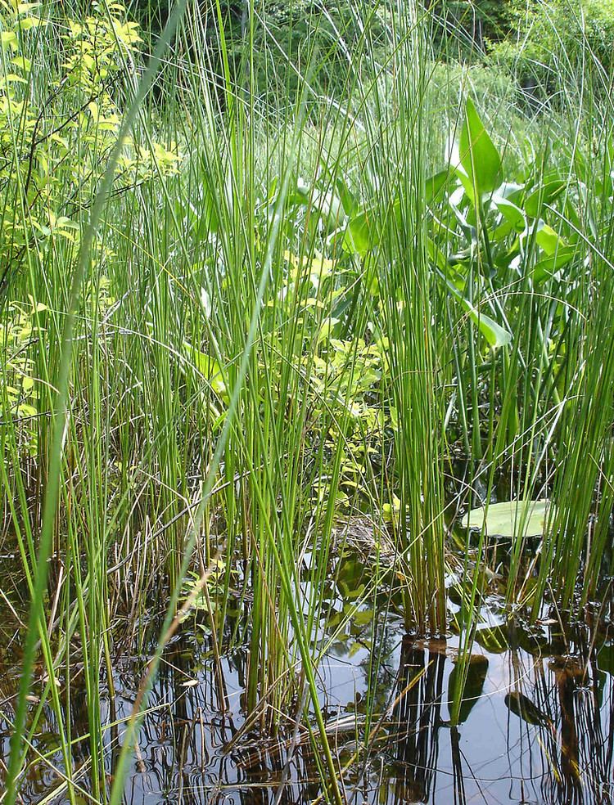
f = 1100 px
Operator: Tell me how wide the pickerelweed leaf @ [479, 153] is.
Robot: about 7 centimetres
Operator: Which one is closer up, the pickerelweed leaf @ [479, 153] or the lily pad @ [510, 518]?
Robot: the lily pad
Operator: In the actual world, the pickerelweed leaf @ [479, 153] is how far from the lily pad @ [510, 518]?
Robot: about 69 centimetres
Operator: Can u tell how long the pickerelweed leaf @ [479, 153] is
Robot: about 17 centimetres
